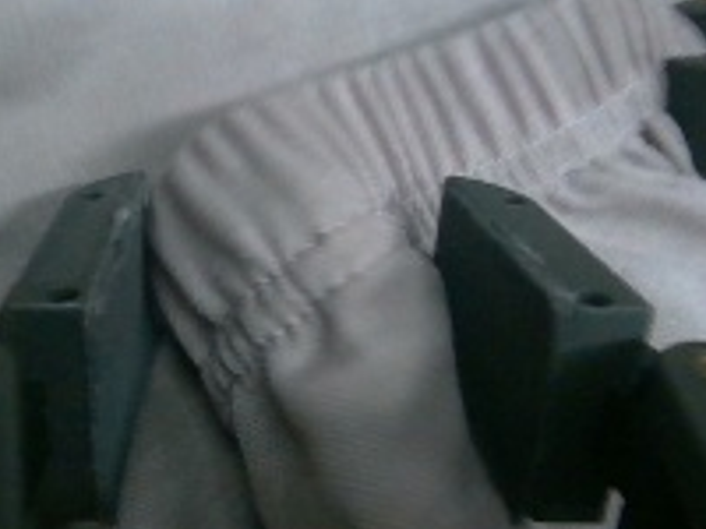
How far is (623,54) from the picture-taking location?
14.7cm

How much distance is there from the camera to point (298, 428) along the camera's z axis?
89 mm

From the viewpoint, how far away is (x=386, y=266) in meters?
0.100

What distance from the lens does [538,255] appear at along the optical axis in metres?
0.083

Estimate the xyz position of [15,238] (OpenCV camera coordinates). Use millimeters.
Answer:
(-42, -3, 91)

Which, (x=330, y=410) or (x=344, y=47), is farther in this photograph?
(x=344, y=47)

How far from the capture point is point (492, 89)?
0.131 meters

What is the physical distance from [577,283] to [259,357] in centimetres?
3.7

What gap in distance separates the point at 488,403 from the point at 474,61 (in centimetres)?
6.7

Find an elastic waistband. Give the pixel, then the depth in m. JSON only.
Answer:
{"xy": [460, 93], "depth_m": 0.129}

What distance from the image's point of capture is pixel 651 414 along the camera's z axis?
0.072m

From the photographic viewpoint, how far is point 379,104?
0.392ft

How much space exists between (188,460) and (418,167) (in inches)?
2.15

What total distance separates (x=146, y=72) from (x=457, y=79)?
5.1 centimetres

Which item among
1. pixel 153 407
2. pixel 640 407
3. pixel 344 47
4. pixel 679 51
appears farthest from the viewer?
pixel 679 51

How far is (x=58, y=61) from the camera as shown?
100 millimetres

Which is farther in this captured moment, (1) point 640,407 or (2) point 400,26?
(2) point 400,26

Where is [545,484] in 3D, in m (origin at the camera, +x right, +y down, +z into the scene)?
(0.018, 0.021, 0.078)
